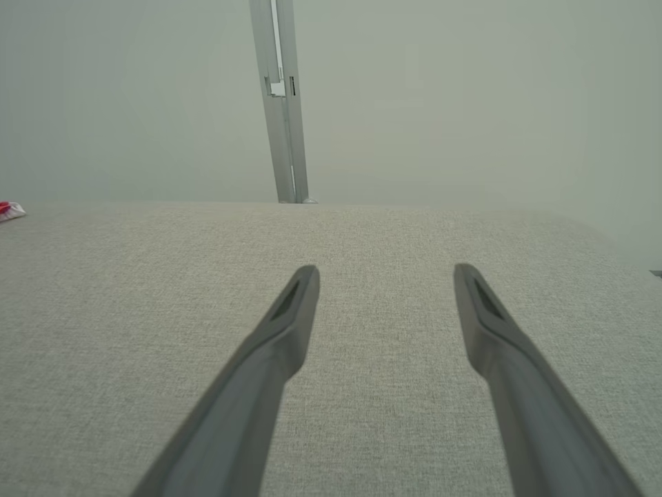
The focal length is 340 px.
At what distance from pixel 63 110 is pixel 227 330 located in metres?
0.80

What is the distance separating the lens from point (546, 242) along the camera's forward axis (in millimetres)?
370

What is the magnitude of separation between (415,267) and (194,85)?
0.63m

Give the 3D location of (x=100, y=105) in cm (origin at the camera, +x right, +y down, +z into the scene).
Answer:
(-48.6, -30.4, 76.8)

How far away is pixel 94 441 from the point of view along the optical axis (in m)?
0.21

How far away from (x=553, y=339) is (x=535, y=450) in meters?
0.23

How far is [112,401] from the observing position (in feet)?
0.74

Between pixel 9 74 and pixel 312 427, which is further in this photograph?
pixel 9 74

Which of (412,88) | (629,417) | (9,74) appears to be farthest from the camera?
(9,74)

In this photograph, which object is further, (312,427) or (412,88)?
(412,88)

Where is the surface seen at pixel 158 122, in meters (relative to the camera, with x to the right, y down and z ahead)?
(-0.366, -0.270, 0.769)

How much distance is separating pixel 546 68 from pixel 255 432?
781 mm

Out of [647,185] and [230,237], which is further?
[647,185]

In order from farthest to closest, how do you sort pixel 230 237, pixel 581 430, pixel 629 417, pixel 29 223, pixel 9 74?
1. pixel 9 74
2. pixel 29 223
3. pixel 230 237
4. pixel 629 417
5. pixel 581 430

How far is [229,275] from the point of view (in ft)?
1.07

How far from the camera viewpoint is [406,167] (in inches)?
29.21

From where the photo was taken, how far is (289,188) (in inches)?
31.71

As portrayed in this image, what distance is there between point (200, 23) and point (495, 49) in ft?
1.83

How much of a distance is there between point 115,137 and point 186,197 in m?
0.19

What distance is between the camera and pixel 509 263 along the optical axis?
332 mm

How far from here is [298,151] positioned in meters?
0.77

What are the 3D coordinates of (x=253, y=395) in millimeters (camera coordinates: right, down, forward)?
(-15, 29, 68)

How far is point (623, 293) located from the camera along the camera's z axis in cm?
28.8
